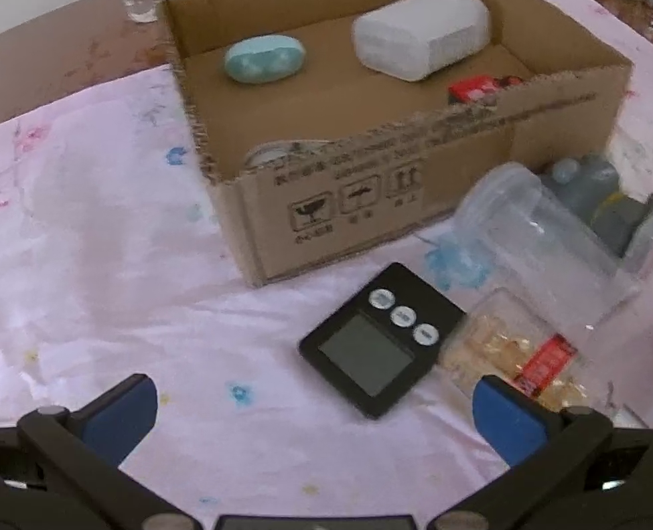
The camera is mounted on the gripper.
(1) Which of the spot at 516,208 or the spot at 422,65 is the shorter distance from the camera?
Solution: the spot at 516,208
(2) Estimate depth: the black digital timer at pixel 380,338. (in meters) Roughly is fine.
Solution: 0.22 m
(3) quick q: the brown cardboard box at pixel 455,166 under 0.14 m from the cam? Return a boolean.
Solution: false
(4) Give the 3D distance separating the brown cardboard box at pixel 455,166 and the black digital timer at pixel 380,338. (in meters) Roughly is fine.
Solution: 0.09 m
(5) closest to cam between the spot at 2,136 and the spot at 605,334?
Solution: the spot at 605,334
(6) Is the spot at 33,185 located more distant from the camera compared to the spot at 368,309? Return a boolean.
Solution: true
